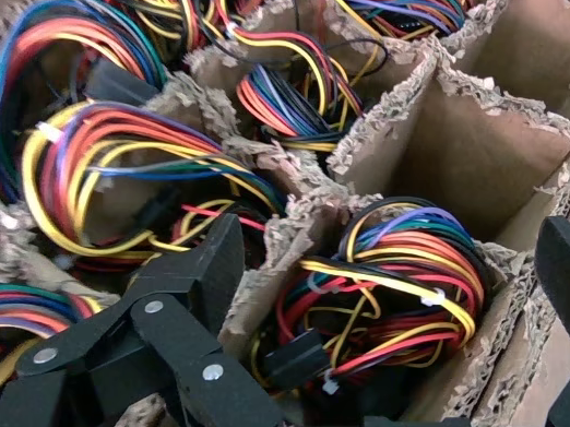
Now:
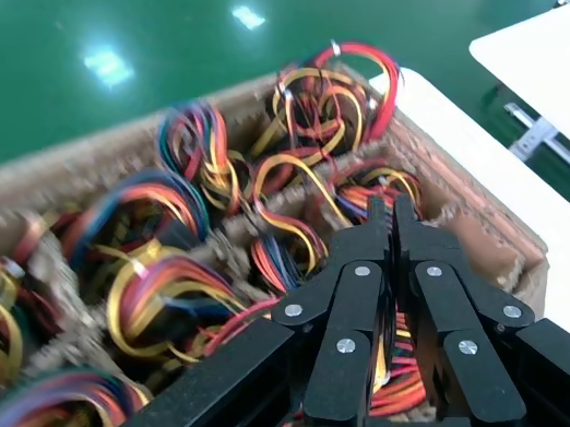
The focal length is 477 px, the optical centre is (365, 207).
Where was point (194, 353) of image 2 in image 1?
[182, 240]
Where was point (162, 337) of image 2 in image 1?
[134, 226]
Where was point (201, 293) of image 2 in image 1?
[162, 154]
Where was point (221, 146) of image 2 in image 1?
out of view
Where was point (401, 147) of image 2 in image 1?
out of view
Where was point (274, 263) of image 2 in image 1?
[266, 97]
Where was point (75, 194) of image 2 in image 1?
out of view
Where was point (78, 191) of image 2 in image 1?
out of view
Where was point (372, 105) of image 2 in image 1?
out of view
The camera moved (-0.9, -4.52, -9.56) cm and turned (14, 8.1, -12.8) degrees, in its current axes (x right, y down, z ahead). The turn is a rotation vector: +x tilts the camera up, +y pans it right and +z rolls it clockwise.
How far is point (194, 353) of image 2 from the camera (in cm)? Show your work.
Match in image 1: (182, 240)
Lens distortion: small
Without the rotation = (182, 240) rotated by (-14, -8.1, 12.8) degrees = (74, 312)
Disparity in x = 74 − 194 = -120 px
Pixels from centre = 74 − 365 = -291 px
Depth = (focal length × move right − pixels from centre × move ahead) ÷ disparity = (477 × (-0.9) − (-291) × (-9.56)) ÷ (-120) = (-429.3 − 2781.96) ÷ (-120) = -3211.26 ÷ (-120) = 26.8 cm
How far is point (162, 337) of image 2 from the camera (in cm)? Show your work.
Match in image 1: (134, 226)
Lens distortion: small
Without the rotation = (134, 226) rotated by (-14, -8.1, 12.8) degrees = (24, 285)
Disparity in x = 24 − 162 = -138 px
Pixels from centre = 24 − 365 = -341 px
Depth = (focal length × move right − pixels from centre × move ahead) ÷ disparity = (477 × (-0.9) − (-341) × (-9.56)) ÷ (-138) = (-429.3 − 3259.96) ÷ (-138) = -3689.26 ÷ (-138) = 26.7 cm
